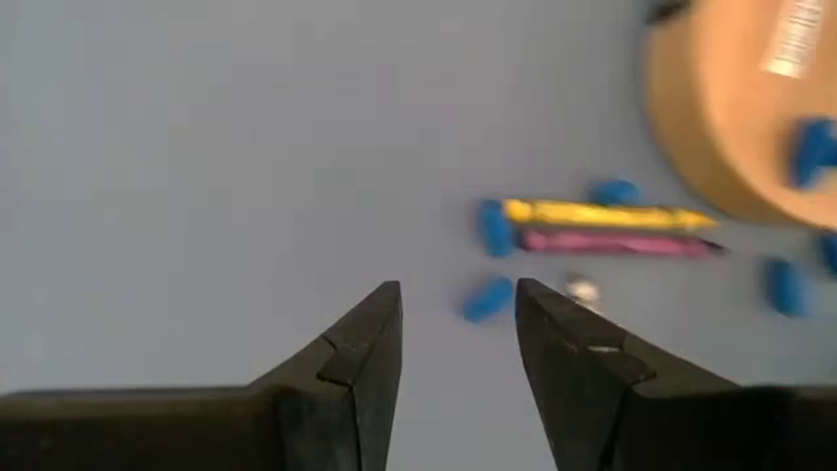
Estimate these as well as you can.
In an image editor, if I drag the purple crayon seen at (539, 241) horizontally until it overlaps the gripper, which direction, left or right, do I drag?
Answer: left
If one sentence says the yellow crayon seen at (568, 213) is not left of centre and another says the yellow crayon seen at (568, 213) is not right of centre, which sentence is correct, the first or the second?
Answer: the first
